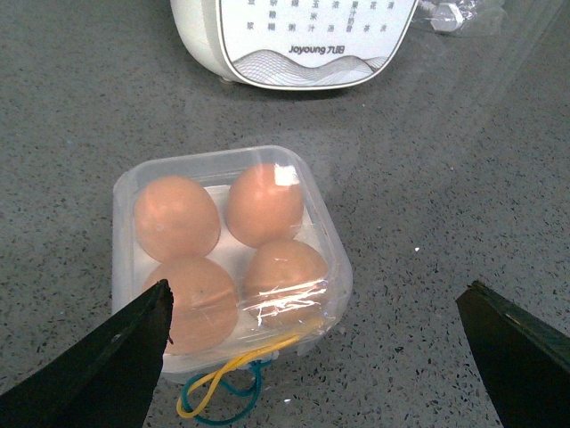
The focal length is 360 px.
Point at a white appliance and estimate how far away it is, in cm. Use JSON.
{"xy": [301, 45], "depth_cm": 26.8}
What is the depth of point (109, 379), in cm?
6.9
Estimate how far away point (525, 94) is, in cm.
38.6
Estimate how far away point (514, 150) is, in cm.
32.0
